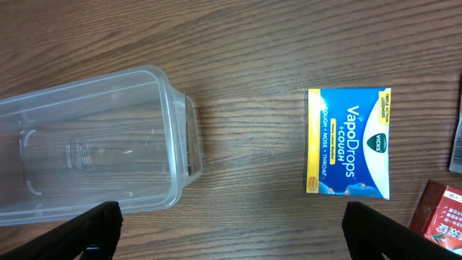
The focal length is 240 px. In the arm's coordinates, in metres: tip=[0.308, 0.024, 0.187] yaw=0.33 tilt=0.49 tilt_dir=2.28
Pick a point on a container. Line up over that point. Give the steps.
Container: at (99, 145)
Going straight down, the gripper lands at: (260, 162)
Error right in the image ~ -0.233 m
Error up in the image ~ 0.015 m
Image right, in the arm's axes = (cos(yaw), sin(yaw)) = (cos(0.33), sin(0.33)) = (0.946, 0.324)
Image up, in the arm's axes = (-sin(yaw), cos(yaw)) = (-0.324, 0.946)
Move = error right * image right + error up * image up = -0.233 * (0.946, 0.324) + 0.015 * (-0.324, 0.946) = (-0.225, -0.061) m
Target = tip + move = (0.308, 0.024) + (-0.225, -0.061) = (0.083, -0.037) m
Distance to move = sqrt((-0.225)**2 + (-0.061)**2) = 0.233 m
Lined up before moving (within 0.02 m)? 0.233 >= 0.02, so no
